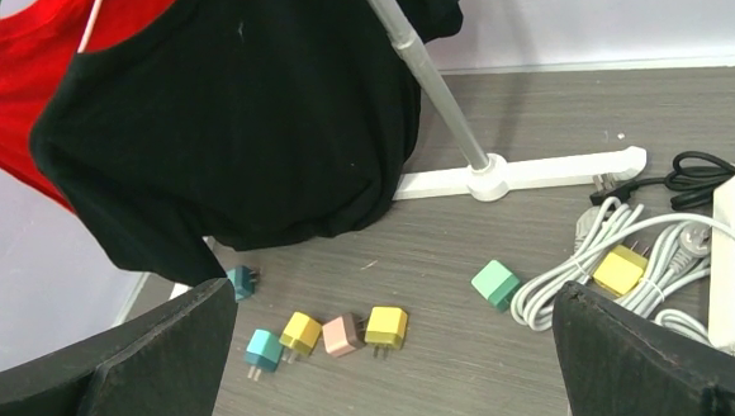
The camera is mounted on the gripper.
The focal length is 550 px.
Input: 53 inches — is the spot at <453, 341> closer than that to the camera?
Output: Yes.
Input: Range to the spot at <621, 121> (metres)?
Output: 0.666 metres.
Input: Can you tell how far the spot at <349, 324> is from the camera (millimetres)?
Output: 673 millimetres.
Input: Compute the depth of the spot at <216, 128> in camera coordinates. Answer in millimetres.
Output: 564 millimetres.
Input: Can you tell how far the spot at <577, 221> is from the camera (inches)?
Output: 24.4 inches.
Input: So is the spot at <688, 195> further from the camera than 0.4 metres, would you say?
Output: Yes.
